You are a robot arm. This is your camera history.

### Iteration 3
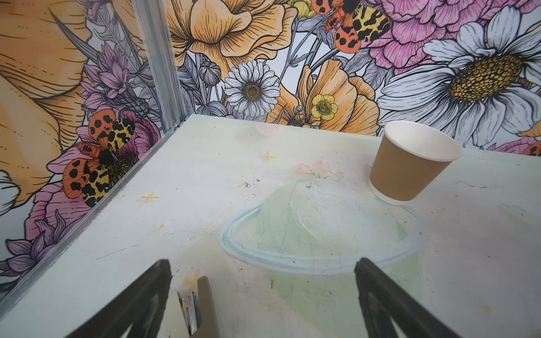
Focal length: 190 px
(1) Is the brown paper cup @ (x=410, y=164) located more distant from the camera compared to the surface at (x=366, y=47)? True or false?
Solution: false
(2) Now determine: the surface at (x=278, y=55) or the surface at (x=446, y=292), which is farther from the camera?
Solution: The surface at (x=278, y=55) is more distant.
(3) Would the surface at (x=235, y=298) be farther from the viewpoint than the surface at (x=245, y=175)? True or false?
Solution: false
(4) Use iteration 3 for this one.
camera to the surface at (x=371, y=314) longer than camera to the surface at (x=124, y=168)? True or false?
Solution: false

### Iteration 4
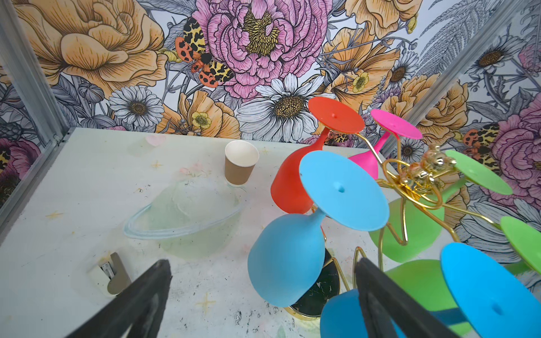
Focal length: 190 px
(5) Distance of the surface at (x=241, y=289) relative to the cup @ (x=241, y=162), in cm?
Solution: Best guess: 24.6 centimetres.

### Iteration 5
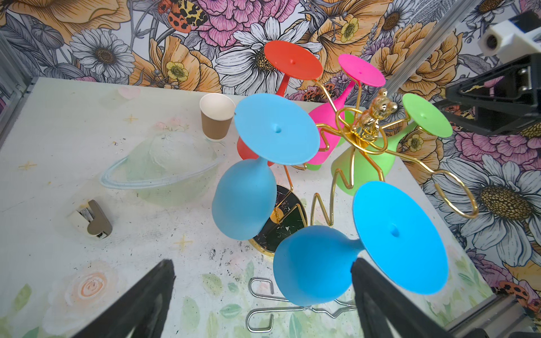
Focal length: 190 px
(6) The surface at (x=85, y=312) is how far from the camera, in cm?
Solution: 28.1 centimetres.

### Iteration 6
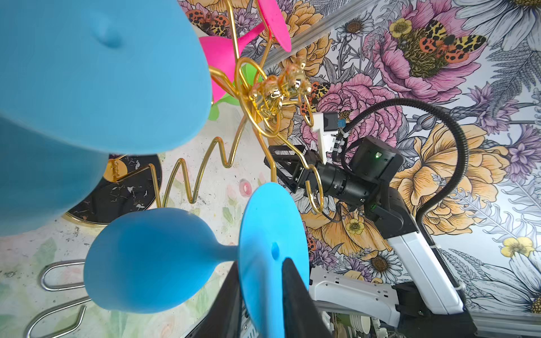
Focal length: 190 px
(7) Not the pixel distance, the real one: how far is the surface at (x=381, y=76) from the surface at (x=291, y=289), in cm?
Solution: roughly 80.2 centimetres
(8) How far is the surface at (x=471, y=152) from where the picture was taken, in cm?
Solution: The surface at (x=471, y=152) sits about 57.7 centimetres away.
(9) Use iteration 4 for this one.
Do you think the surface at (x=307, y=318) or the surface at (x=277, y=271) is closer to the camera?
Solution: The surface at (x=277, y=271) is nearer the lens.
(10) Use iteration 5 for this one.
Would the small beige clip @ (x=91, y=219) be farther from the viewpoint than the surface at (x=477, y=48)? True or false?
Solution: false
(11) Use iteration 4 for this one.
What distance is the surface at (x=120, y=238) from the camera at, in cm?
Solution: I'd estimate 35.8 centimetres.
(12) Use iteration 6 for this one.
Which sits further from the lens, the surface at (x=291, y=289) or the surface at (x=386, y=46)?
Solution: I think the surface at (x=386, y=46).
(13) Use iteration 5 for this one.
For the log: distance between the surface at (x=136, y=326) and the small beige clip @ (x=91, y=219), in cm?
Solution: 36.0 centimetres
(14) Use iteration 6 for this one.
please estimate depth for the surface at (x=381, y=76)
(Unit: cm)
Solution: The camera is 67.8 centimetres from the surface at (x=381, y=76).
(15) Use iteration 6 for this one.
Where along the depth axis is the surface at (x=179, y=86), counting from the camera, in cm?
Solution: Around 7.4 centimetres.
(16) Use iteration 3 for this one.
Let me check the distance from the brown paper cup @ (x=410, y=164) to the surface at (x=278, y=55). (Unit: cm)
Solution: 30.0 centimetres or so.
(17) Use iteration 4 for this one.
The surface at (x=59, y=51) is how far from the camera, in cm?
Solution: The camera is 40.9 centimetres from the surface at (x=59, y=51).
